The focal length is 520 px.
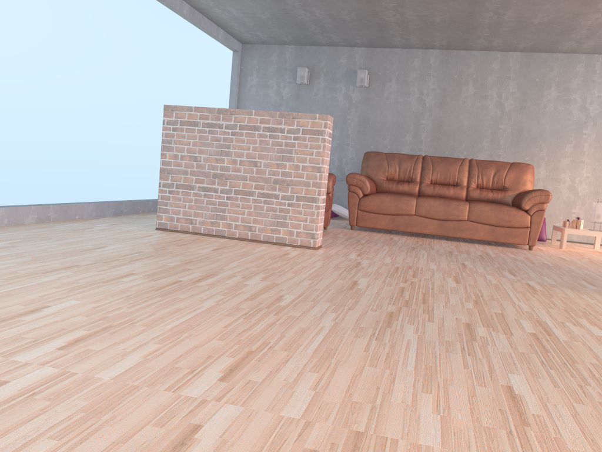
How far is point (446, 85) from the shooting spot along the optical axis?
726 cm

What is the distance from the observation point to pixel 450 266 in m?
3.91

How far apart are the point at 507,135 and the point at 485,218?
209cm

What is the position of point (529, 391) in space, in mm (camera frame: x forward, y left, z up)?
(1557, -684, -494)

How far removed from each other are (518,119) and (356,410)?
263 inches

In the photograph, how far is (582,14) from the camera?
5.36 meters

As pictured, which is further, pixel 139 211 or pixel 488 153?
pixel 488 153

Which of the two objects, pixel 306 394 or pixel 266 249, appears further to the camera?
pixel 266 249

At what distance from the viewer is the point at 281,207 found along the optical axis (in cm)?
417

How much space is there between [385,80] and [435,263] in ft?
13.8

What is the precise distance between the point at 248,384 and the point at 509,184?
5.50 meters

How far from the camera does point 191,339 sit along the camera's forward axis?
1.75 metres

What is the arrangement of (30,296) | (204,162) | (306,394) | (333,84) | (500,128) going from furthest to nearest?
(333,84)
(500,128)
(204,162)
(30,296)
(306,394)

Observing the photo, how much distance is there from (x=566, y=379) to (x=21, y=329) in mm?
1779

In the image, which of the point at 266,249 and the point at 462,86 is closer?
the point at 266,249

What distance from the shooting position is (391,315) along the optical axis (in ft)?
7.57

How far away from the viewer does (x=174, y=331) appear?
181cm

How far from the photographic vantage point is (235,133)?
4.23m

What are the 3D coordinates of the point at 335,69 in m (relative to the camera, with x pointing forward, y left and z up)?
(7.62, -0.50, 2.29)

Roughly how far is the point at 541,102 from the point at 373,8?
9.23 feet

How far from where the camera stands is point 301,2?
5.77 m

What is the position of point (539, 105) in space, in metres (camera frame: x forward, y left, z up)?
(6.99, -3.20, 1.61)

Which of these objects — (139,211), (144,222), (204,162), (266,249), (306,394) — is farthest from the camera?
(139,211)
